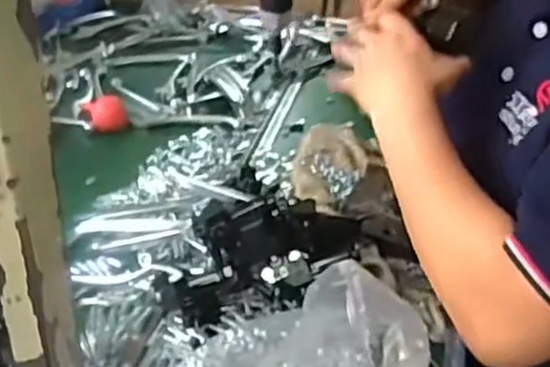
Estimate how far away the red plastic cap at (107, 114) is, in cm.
99.7
